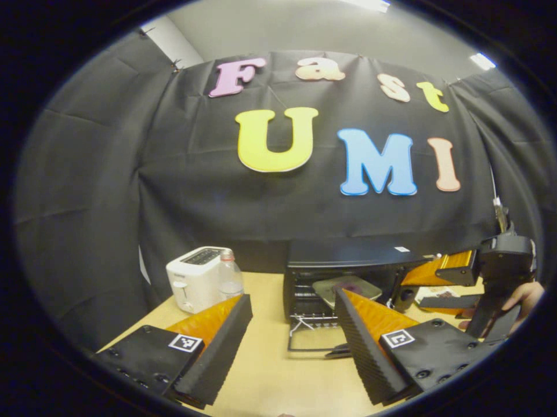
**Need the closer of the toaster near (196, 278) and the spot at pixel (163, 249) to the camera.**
the toaster near (196, 278)

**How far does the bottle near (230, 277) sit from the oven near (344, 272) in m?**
0.250 metres

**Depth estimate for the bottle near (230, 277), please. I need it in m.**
0.378 metres

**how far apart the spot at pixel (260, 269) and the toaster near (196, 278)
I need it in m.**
0.400 metres

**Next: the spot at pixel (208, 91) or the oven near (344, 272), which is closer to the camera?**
the oven near (344, 272)

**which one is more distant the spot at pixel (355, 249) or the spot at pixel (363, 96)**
the spot at pixel (363, 96)

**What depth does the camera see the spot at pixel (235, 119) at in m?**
0.739 metres

